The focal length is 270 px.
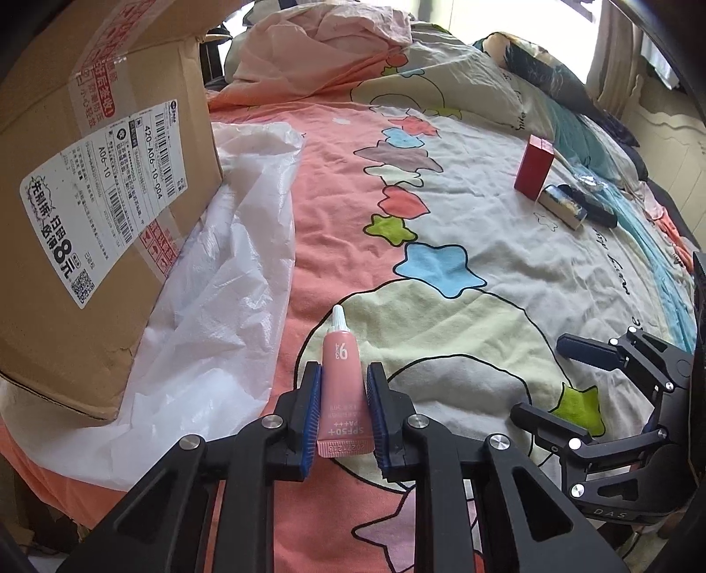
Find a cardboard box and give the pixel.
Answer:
(88, 221)

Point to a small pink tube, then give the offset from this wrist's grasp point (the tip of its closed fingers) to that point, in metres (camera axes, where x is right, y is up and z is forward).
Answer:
[342,388], offset (0.000, -0.002, -0.019)

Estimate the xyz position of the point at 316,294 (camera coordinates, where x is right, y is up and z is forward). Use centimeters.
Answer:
(-1.6, 0.5, 16.8)

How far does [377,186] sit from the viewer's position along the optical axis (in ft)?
0.76

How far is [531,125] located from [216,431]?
0.70 meters

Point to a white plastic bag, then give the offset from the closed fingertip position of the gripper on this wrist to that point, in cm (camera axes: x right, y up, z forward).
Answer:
[221,309], offset (-6.7, 3.1, 0.9)

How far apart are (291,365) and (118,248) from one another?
0.12m

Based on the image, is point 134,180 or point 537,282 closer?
point 134,180

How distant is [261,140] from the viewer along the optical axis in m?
0.23

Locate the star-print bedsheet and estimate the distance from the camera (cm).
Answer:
(463, 318), 16.4 cm

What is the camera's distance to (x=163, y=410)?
0.10 meters

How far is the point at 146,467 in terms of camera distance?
74mm

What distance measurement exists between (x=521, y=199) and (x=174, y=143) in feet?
1.13

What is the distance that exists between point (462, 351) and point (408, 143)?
276 millimetres

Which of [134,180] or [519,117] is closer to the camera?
[134,180]

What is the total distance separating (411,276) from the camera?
7.01 inches

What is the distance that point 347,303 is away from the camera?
0.16m

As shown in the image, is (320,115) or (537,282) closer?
(537,282)

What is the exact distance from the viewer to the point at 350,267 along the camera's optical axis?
18.2cm

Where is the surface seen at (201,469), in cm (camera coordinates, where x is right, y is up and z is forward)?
(-4.0, -4.8, 6.0)

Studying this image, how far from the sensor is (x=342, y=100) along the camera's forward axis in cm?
39.1
